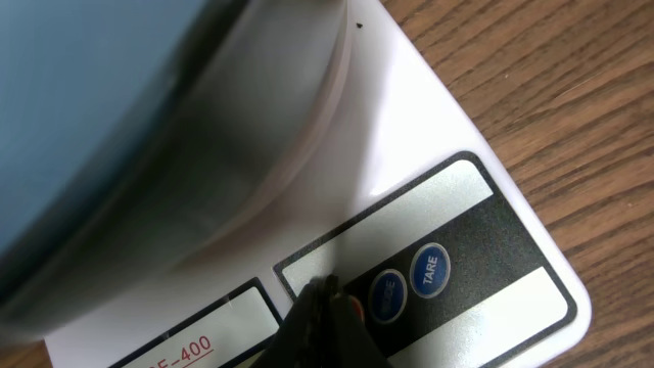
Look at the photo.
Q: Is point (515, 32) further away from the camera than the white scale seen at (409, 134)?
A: Yes
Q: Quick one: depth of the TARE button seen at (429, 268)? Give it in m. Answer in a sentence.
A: The camera sees the TARE button seen at (429, 268) at a depth of 0.095 m.
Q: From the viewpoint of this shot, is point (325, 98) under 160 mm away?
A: Yes
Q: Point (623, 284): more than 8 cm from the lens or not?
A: Yes
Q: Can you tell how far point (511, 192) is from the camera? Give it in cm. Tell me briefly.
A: Point (511, 192) appears at a camera distance of 9.4 cm.
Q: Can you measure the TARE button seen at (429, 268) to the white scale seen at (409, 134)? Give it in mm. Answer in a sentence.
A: The distance separating the TARE button seen at (429, 268) and the white scale seen at (409, 134) is roughly 39 mm.
